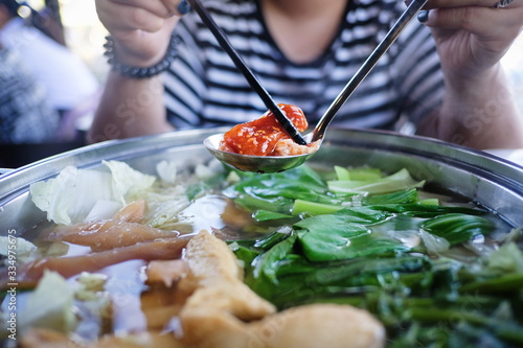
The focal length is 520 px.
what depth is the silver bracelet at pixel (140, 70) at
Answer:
It's 20.0 in away.
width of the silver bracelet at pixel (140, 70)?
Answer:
I'd put it at 2.6 in.
